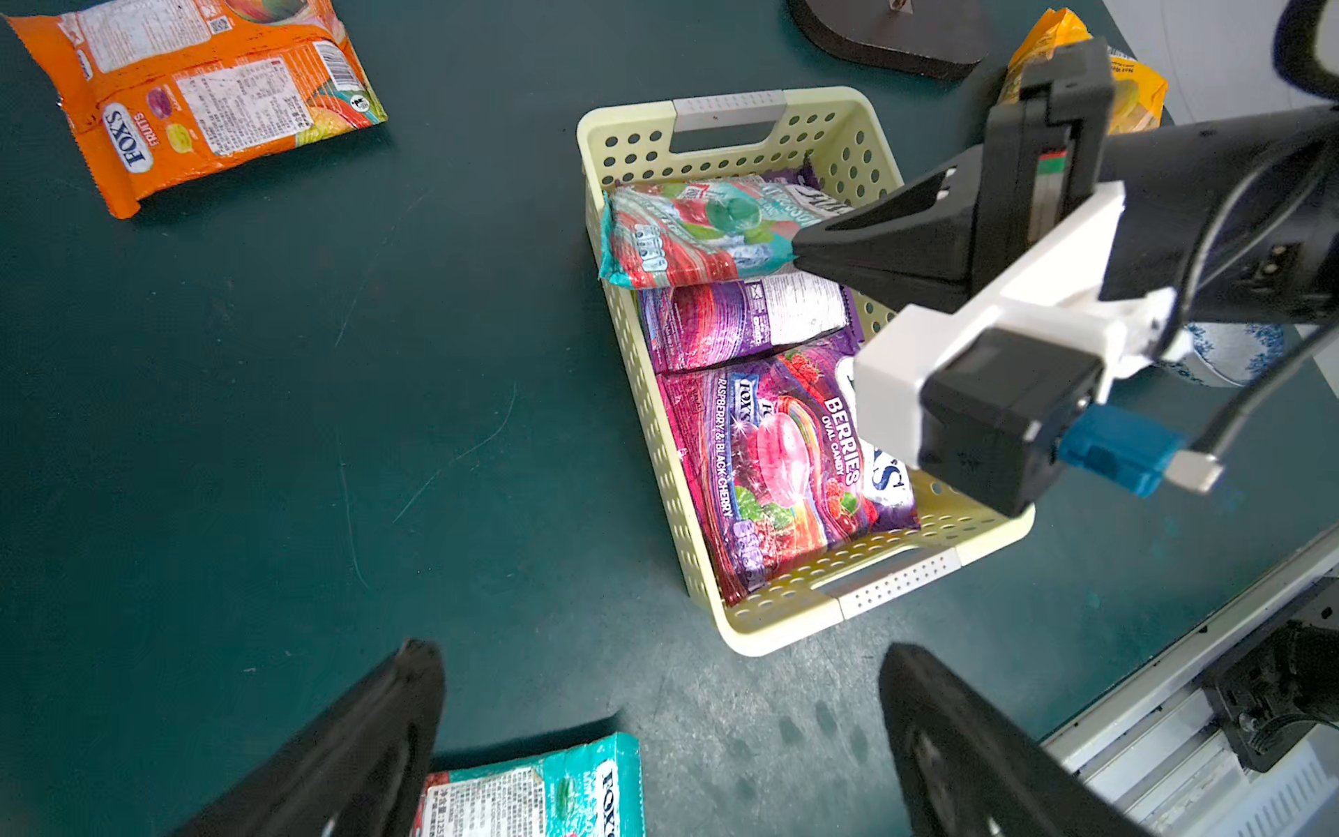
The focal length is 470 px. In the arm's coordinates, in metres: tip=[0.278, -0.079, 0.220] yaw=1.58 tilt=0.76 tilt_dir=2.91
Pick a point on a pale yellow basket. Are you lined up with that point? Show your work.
Pale yellow basket: at (724, 109)
Going straight down, the gripper lands at: (590, 584)
Error right in the picture ≈ 0.069 m
Error up in the picture ≈ 0.269 m
Picture right, in the arm's axes = (cos(yaw), sin(yaw)) = (cos(1.58), sin(1.58)) = (-0.009, 1.000)
Picture up, in the arm's axes = (-sin(yaw), cos(yaw)) = (-1.000, -0.009)
Move = error right × picture right + error up × picture up = 0.069 × (-0.009, 1.000) + 0.269 × (-1.000, -0.009) = (-0.270, 0.067) m
Goal = tip + move = (0.278, -0.079) + (-0.270, 0.067) = (0.008, -0.012) m
Distance to move = √((-0.270)² + 0.067²) = 0.278 m
Lined up (within 0.02 m)? 0.278 ≥ 0.02, so no
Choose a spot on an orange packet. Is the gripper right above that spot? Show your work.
Orange packet: at (204, 95)
Going straight down, the gripper lands at: (590, 584)
Error right in the picture ≈ -0.242 m
Error up in the picture ≈ 0.267 m
Picture right, in the arm's axes = (cos(yaw), sin(yaw)) = (cos(1.58), sin(1.58)) = (-0.009, 1.000)
Picture up, in the arm's axes = (-sin(yaw), cos(yaw)) = (-1.000, -0.009)
Move = error right × picture right + error up × picture up = -0.242 × (-0.009, 1.000) + 0.267 × (-1.000, -0.009) = (-0.265, -0.244) m
Goal = tip + move = (0.278, -0.079) + (-0.265, -0.244) = (0.013, -0.323) m
Distance to move = √((-0.265)² + (-0.244)²) = 0.360 m
Lined up (within 0.02 m)? 0.360 ≥ 0.02, so no
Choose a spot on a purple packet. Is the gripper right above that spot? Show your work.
Purple packet: at (724, 327)
Going straight down, the gripper lands at: (590, 584)
Error right in the picture ≈ 0.075 m
Error up in the picture ≈ 0.144 m
Picture right, in the arm's axes = (cos(yaw), sin(yaw)) = (cos(1.58), sin(1.58)) = (-0.009, 1.000)
Picture up, in the arm's axes = (-sin(yaw), cos(yaw)) = (-1.000, -0.009)
Move = error right × picture right + error up × picture up = 0.075 × (-0.009, 1.000) + 0.144 × (-1.000, -0.009) = (-0.145, 0.074) m
Goal = tip + move = (0.278, -0.079) + (-0.145, 0.074) = (0.133, -0.005) m
Distance to move = √((-0.145)² + 0.074²) = 0.163 m
Lined up (within 0.02 m)? 0.163 ≥ 0.02, so no
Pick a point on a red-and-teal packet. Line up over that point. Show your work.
Red-and-teal packet: at (687, 233)
Going straight down, the gripper lands at: (590, 584)
Error right in the picture ≈ 0.038 m
Error up in the picture ≈ 0.168 m
Picture right, in the arm's axes = (cos(yaw), sin(yaw)) = (cos(1.58), sin(1.58)) = (-0.009, 1.000)
Picture up, in the arm's axes = (-sin(yaw), cos(yaw)) = (-1.000, -0.009)
Move = error right × picture right + error up × picture up = 0.038 × (-0.009, 1.000) + 0.168 × (-1.000, -0.009) = (-0.168, 0.036) m
Goal = tip + move = (0.278, -0.079) + (-0.168, 0.036) = (0.110, -0.043) m
Distance to move = √((-0.168)² + 0.036²) = 0.172 m
Lined up to begin with (within 0.02 m)? 0.172 ≥ 0.02, so no
